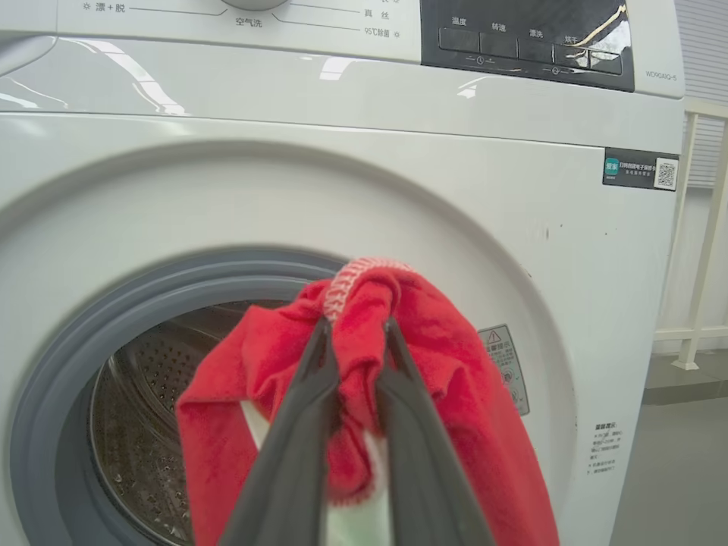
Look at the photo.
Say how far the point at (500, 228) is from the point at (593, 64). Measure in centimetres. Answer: 13.2 centimetres
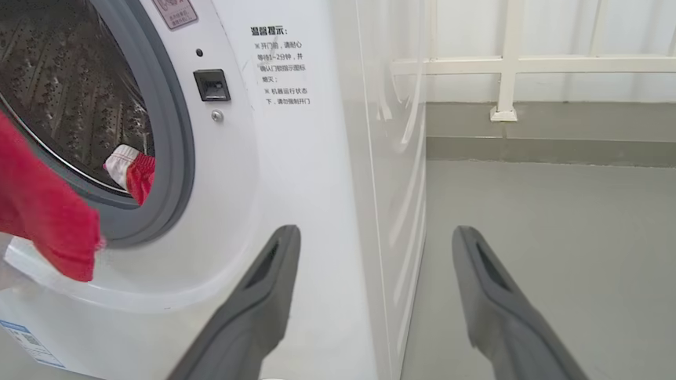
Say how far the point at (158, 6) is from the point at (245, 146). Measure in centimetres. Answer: 10.6 centimetres
